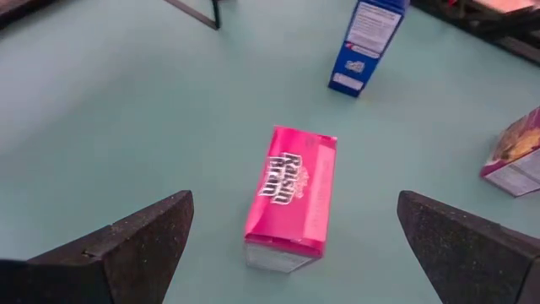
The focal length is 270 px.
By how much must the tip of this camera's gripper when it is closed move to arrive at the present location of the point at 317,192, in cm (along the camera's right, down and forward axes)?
(1.6, 0.2, 4.6)

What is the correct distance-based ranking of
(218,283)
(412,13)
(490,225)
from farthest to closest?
(412,13) → (218,283) → (490,225)

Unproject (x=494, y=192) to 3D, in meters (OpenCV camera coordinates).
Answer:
(0.244, 0.041, 0.297)

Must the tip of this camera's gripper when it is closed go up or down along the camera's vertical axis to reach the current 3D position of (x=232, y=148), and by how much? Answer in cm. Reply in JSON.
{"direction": "up", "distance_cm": 2.6}

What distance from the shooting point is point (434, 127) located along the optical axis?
33.0 centimetres

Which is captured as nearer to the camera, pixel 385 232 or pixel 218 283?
pixel 218 283

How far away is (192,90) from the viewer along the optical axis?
13.04 inches

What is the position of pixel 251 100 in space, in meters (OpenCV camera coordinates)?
(-0.025, -0.065, 0.330)

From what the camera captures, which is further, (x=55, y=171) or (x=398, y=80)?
(x=398, y=80)

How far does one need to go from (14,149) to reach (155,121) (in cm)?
14.3

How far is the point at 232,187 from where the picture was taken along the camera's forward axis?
278 mm

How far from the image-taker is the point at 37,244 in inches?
9.52

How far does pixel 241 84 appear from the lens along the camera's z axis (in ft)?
1.12

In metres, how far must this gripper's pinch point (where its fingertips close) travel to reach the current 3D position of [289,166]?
0.05

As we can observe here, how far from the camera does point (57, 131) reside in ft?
0.97

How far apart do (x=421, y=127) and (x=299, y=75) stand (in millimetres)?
163

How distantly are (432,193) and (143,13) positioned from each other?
44.4cm

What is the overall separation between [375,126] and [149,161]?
25.7cm

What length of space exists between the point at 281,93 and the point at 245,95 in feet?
0.15

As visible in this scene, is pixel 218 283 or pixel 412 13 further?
pixel 412 13

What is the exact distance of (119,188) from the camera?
0.886 feet

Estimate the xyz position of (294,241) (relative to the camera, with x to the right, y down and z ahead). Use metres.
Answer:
(0.011, 0.045, 0.142)

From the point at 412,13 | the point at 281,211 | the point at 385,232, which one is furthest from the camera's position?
the point at 412,13

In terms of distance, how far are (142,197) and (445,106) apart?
372mm

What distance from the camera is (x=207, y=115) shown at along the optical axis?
31.6 cm

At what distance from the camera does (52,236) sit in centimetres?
24.6

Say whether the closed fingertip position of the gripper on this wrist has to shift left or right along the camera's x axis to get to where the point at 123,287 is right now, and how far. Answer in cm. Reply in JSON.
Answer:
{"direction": "left", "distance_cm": 4.6}
